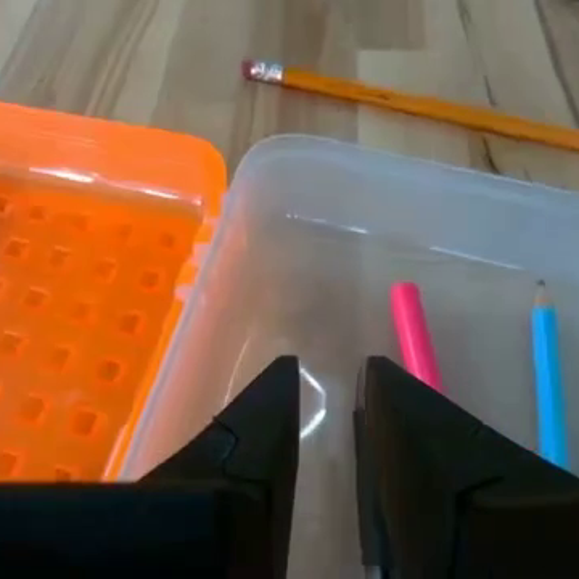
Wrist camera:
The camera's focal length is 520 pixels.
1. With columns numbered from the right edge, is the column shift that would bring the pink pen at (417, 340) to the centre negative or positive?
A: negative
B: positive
B
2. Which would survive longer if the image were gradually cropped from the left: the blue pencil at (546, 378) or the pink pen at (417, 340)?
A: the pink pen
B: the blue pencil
B
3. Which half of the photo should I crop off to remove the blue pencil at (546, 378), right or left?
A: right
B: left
A
